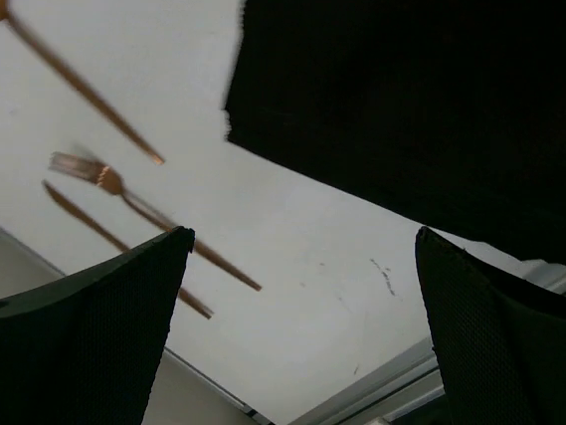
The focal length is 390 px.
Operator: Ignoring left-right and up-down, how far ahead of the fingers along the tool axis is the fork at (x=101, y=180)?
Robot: 0.146 meters
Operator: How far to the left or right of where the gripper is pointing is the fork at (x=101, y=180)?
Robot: left by 0.188 meters
